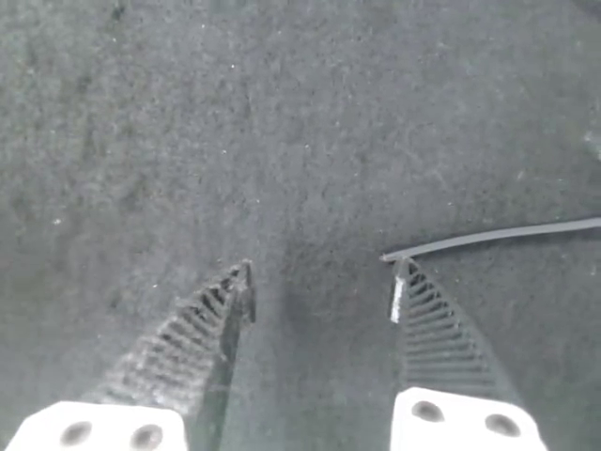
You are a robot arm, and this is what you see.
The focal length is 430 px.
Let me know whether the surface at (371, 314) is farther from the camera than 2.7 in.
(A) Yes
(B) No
A

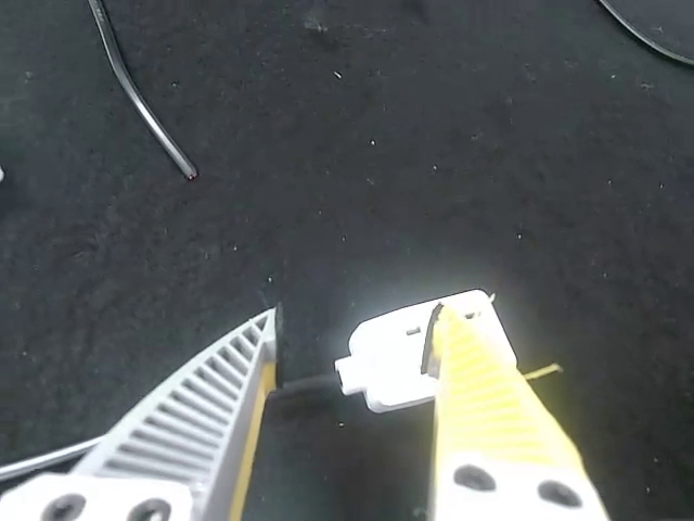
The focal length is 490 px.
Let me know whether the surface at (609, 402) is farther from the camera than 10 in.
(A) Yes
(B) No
B

